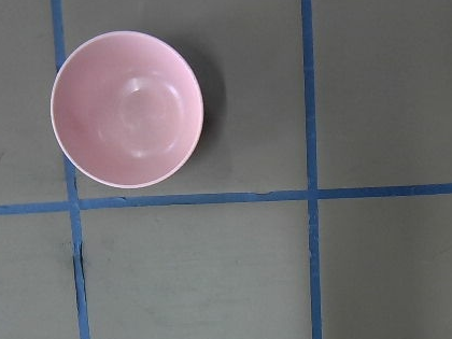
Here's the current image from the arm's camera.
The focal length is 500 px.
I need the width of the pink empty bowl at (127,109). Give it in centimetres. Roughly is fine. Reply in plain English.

The width across the pink empty bowl at (127,109) works out to 14 cm.

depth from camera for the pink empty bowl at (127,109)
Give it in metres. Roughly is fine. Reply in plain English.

The distance between the lens and the pink empty bowl at (127,109) is 0.48 m.

